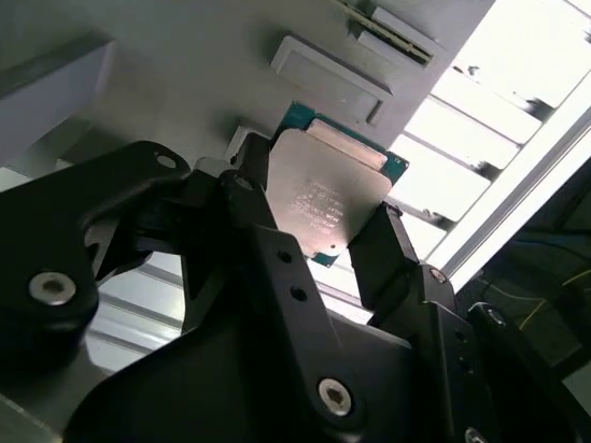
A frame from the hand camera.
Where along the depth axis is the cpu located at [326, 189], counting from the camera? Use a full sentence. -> The estimated depth of the cpu located at [326, 189] from the camera is 0.143 m.
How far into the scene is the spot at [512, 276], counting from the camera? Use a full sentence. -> Along the camera's viewing axis, the spot at [512, 276] is 1.320 m out.
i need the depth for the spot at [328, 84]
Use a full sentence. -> The camera is separated from the spot at [328, 84] by 0.193 m.
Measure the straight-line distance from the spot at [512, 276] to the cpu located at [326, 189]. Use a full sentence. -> The vector from the spot at [512, 276] to the cpu located at [326, 189] has a length of 1.362 m.
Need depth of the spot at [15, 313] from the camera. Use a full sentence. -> The camera's distance to the spot at [15, 313] comes out to 0.055 m.
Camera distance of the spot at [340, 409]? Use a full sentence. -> From the lens, the spot at [340, 409] is about 0.062 m away.
